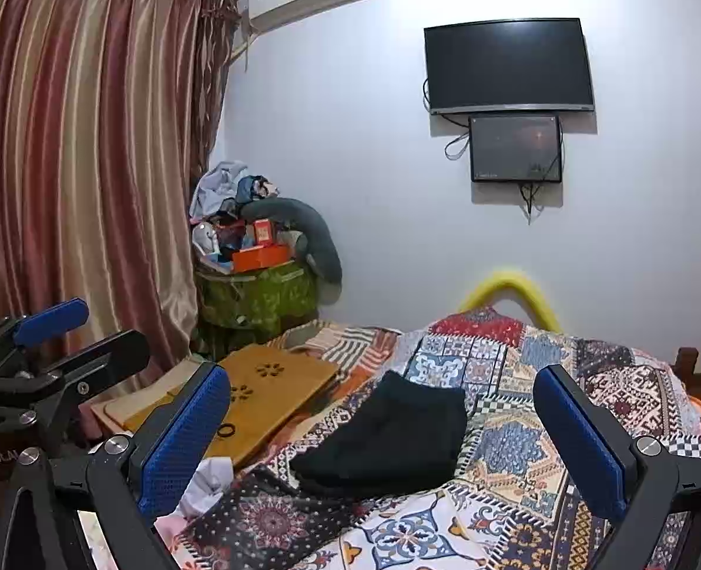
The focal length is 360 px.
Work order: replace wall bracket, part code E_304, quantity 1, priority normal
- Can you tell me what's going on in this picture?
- A gripper's blue-padded jaws frame a bedroom with a patchwork-patterned bed cover, a black folded cloth, striped curtains, a pile of belongings in the corner and a screen on the wall.
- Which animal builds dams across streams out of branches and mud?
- The beaver
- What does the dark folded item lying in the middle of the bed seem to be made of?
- It seems to be made of soft fabric.
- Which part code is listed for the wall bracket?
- The part code listed is E_304.
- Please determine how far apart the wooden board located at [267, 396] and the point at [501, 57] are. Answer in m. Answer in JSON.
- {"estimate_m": 1.56}
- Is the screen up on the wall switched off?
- Yes, it looks dark.
